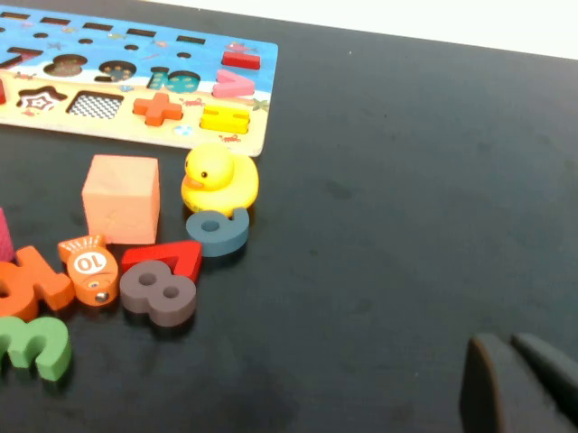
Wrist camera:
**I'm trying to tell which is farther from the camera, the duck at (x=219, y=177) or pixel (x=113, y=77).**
pixel (x=113, y=77)

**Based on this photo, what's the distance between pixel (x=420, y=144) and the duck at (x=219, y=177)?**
about 15cm

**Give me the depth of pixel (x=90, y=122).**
about 32cm

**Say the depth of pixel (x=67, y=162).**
about 29cm

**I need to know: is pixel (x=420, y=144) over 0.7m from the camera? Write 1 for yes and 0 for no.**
0

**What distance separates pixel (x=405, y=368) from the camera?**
about 22cm

